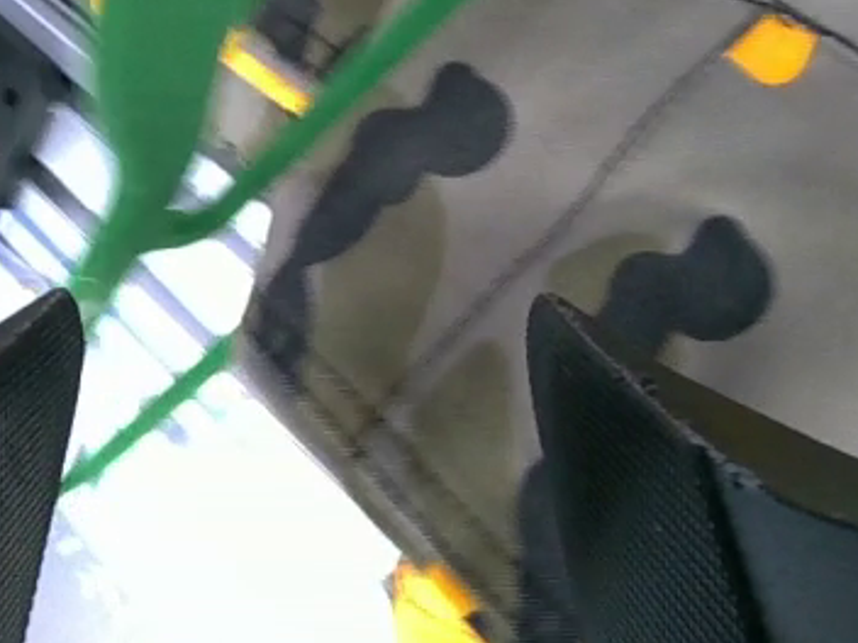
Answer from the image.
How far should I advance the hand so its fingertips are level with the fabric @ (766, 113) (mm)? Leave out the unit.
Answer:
34
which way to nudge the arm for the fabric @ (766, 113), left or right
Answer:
right
